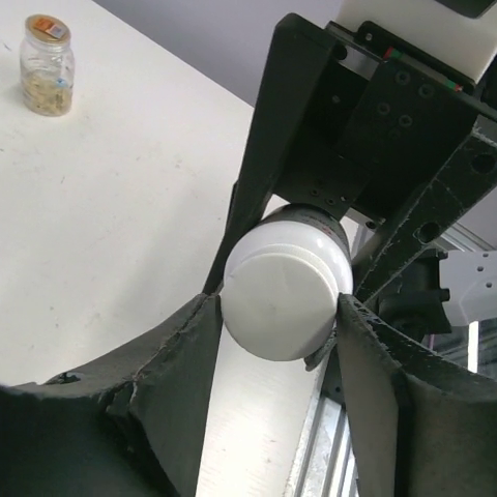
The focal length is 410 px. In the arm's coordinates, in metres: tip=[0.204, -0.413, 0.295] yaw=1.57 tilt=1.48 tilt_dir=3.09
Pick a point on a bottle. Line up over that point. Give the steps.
Bottle: pixel (46, 54)
Where the gripper would land: (276, 301)
Gap right in the picture ≈ -0.169 m
Gap up in the picture ≈ 0.311 m
Picture right, in the arm's axes = (cos(yaw), sin(yaw)) = (cos(1.57), sin(1.57)) = (0.001, 1.000)
Picture up, in the arm's axes = (-sin(yaw), cos(yaw)) = (-1.000, 0.001)
Move = gap right × picture right + gap up × picture up = -0.169 × (0.001, 1.000) + 0.311 × (-1.000, 0.001) = (-0.311, -0.169) m
Target = tip + move = (0.204, -0.413) + (-0.311, -0.169) = (-0.107, -0.582) m
Length of the move = √((-0.311)² + (-0.169)²) = 0.354 m
Already lined up (within 0.02 m)? 0.354 ≥ 0.02, so no
